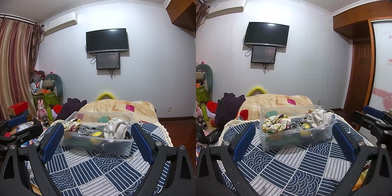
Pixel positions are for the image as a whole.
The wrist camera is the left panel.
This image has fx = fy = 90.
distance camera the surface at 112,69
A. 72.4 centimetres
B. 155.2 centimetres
B
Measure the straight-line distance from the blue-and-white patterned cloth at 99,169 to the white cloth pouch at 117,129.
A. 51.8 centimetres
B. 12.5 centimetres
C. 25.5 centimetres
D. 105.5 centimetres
B
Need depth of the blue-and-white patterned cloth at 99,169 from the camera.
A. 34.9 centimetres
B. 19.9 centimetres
B
